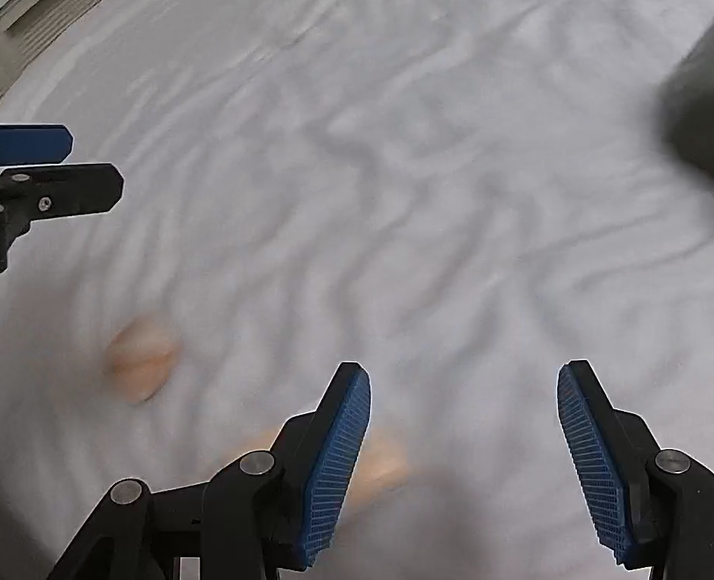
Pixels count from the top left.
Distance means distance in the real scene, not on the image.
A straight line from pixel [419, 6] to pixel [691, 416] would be 44 centimeters long.
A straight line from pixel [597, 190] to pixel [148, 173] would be 34 centimeters long.
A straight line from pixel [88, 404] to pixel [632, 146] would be 40 centimeters long.
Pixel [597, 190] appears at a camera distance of 26 centimeters.
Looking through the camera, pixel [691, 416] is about 18 centimeters away.
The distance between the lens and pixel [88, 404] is 26 centimeters.
